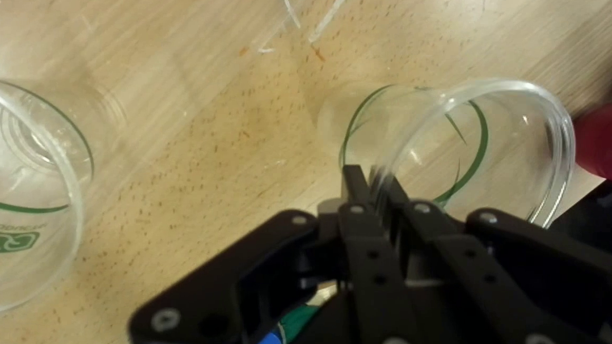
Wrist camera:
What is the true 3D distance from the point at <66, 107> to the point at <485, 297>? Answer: around 23.7 cm
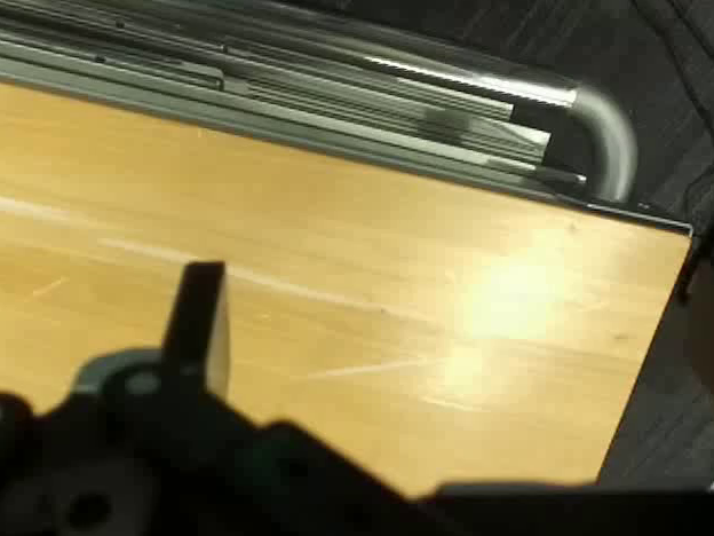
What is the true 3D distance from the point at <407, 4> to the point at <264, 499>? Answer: around 116.0 cm
